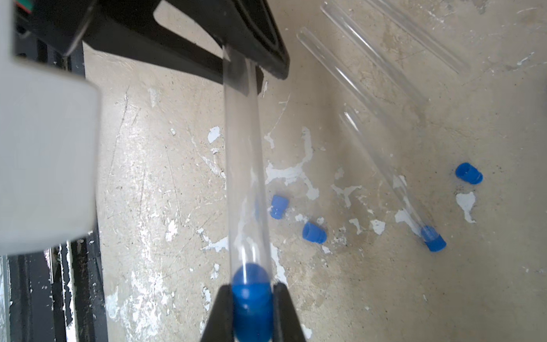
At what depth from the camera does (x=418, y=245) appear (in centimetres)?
29.0

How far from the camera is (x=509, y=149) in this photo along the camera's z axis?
1.017 feet

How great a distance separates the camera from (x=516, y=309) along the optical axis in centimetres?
29.9

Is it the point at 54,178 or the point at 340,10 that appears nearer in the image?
the point at 54,178

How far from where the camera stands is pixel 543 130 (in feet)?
1.04

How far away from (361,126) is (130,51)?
0.24 meters

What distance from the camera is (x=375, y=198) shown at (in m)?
0.29

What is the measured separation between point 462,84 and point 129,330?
1.391 ft

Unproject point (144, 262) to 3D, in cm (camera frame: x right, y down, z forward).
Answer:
(-12.9, 8.4, 25.5)

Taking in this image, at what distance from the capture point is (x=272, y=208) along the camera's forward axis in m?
0.27

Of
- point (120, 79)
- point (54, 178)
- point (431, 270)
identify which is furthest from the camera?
point (431, 270)

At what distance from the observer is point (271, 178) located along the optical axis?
0.903 ft

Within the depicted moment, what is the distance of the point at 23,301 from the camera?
237 mm

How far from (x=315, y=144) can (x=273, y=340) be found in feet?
0.73

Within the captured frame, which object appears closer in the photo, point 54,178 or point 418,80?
point 54,178

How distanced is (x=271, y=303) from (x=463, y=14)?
379 mm

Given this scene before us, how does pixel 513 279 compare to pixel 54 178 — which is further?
pixel 513 279

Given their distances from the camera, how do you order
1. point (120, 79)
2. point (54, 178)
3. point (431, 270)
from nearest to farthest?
point (54, 178) → point (120, 79) → point (431, 270)

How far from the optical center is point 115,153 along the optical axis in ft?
0.84

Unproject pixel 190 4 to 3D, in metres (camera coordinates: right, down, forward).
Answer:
(-0.028, -0.052, 0.082)

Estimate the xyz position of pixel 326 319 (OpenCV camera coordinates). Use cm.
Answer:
(5.0, 13.4, 27.4)

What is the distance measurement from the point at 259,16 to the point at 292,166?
0.17 metres
